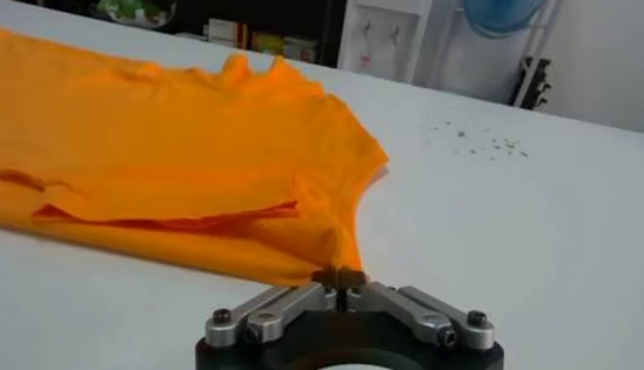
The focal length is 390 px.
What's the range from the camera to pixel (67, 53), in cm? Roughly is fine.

48 cm

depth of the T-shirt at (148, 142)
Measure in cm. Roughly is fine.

34 cm

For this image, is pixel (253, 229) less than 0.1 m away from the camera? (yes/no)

No

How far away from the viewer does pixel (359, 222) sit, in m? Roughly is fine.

0.28 m

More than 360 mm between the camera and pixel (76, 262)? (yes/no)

No

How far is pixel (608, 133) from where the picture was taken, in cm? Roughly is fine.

53 cm

